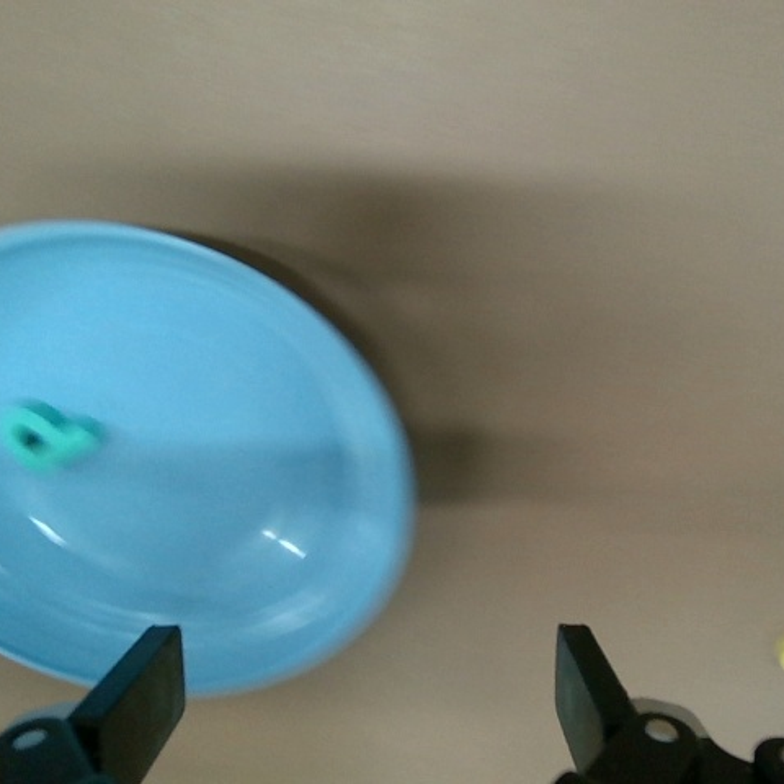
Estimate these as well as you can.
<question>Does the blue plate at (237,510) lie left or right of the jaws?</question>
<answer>Left.</answer>
